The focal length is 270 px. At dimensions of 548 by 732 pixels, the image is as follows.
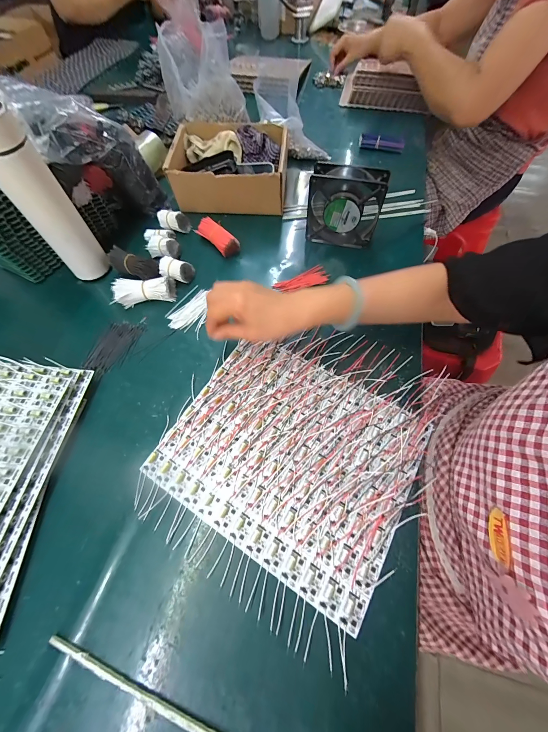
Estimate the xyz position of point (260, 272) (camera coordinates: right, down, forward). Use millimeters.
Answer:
(-24, -168, 488)

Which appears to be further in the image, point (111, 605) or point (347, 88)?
point (347, 88)

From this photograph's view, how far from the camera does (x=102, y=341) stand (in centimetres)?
42.5

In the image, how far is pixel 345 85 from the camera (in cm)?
75.9

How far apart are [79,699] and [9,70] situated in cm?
251.1

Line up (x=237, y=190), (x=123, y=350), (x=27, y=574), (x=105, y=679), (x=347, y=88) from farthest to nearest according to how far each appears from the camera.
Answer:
(x=347, y=88) → (x=237, y=190) → (x=123, y=350) → (x=27, y=574) → (x=105, y=679)

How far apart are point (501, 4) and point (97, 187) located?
1.04 metres

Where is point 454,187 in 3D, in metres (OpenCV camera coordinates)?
(0.536, -0.530, 0.804)

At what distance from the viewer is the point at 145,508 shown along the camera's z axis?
0.32 metres

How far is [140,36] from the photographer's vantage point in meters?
0.99

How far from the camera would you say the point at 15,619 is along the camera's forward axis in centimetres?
27.0

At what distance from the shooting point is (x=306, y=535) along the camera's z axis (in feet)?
0.99

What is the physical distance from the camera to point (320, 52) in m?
1.03

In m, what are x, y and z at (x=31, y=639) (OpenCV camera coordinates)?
(-0.236, 0.266, 0.264)

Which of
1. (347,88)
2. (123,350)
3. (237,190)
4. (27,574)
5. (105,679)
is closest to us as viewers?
(105,679)

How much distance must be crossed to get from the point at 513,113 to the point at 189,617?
3.808ft

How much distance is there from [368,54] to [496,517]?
4.037 feet

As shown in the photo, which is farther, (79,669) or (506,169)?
(506,169)

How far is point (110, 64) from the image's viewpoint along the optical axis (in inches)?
34.89

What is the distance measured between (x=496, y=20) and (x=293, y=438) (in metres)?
1.15

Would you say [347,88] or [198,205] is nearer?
[198,205]

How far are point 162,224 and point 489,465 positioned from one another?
0.61 metres

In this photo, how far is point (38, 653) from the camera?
0.849ft
